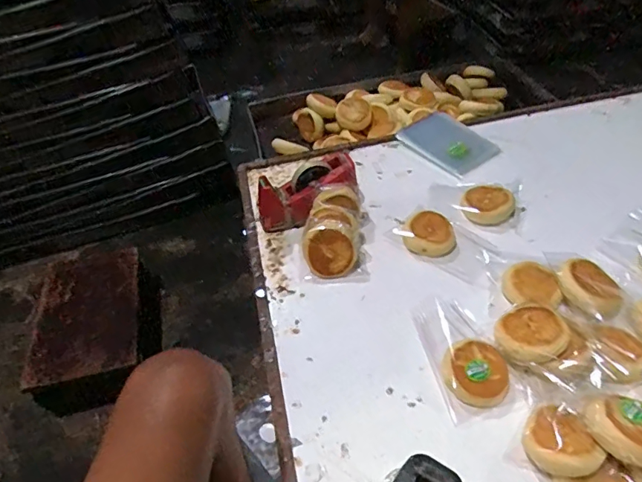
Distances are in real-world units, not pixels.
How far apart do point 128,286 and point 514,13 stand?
1203 millimetres

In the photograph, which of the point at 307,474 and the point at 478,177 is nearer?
the point at 307,474

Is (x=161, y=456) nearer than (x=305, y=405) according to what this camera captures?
Yes

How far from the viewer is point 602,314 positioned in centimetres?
71.1

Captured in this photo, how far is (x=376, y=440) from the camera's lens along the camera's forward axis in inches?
24.96

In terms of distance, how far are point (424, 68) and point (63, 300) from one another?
3.539 feet

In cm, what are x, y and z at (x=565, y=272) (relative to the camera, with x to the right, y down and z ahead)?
(40.8, 5.3, 77.4)

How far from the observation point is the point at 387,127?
1335 millimetres

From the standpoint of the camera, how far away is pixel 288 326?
30.48 inches

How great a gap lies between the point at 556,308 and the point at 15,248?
1356 mm

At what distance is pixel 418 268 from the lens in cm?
82.7

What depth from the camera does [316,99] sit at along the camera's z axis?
137.3cm

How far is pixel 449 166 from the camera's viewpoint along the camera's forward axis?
1.090 m

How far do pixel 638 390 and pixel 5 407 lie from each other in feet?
3.693

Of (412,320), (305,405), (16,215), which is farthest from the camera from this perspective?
(16,215)

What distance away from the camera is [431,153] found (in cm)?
110.7

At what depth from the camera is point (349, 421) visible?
2.156 ft

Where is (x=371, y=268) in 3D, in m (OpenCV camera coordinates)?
(0.094, 0.051, 0.853)

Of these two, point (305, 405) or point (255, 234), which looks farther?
point (255, 234)

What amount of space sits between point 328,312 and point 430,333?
0.577 ft

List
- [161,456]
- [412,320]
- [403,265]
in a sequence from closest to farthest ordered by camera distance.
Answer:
[161,456]
[412,320]
[403,265]

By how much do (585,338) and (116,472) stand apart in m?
0.641

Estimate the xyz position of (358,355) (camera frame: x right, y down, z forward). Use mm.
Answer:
(60, 183, 738)
